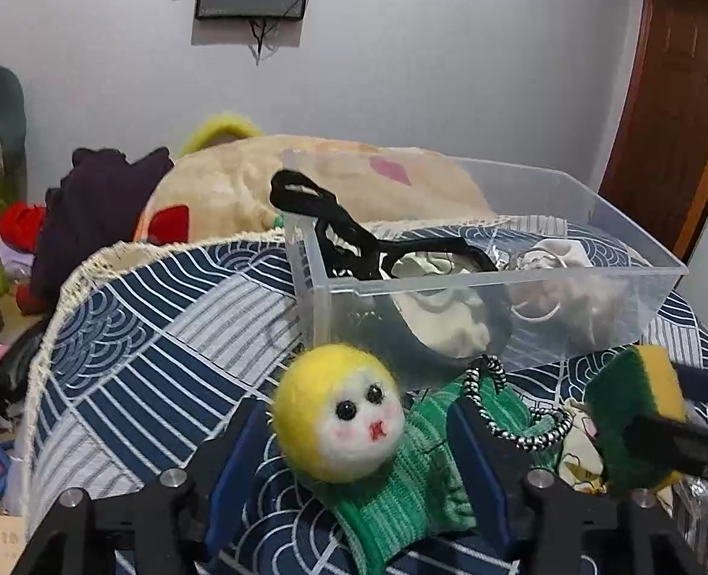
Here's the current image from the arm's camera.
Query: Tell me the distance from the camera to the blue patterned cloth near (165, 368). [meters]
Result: approx. 0.182 m
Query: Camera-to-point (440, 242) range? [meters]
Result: approx. 0.232 m
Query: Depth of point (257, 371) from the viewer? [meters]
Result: approx. 0.187 m
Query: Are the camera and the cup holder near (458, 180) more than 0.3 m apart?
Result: I'd need a view that shows the cup holder, and this one doesn't.
